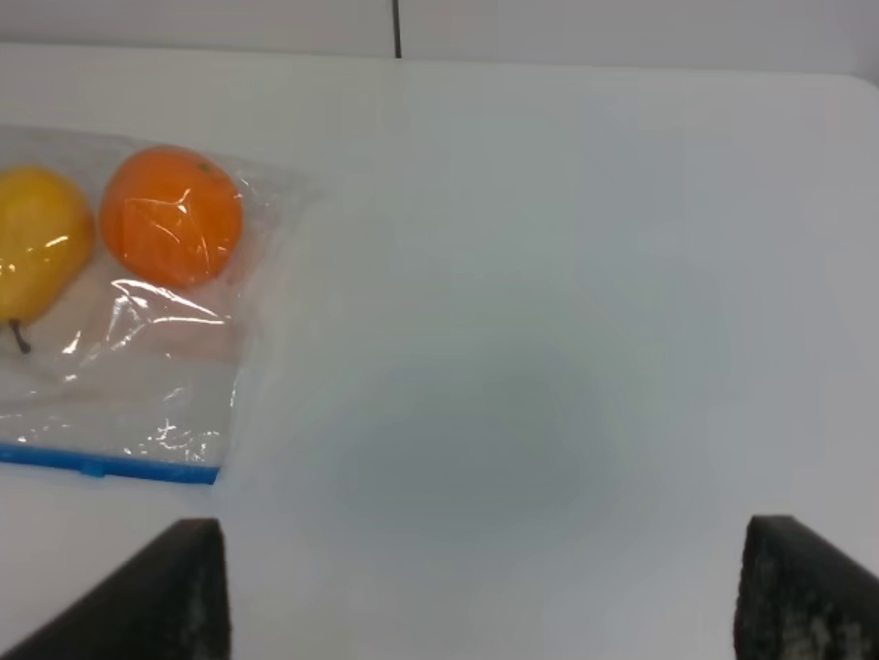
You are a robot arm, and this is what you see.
<question>Swiping the yellow pear away from the gripper: right or left, from the camera's view?</question>
<answer>left</answer>
<question>Should the gripper head left in the camera's view if it wants to get sideways closer to the yellow pear?</question>
<answer>yes</answer>
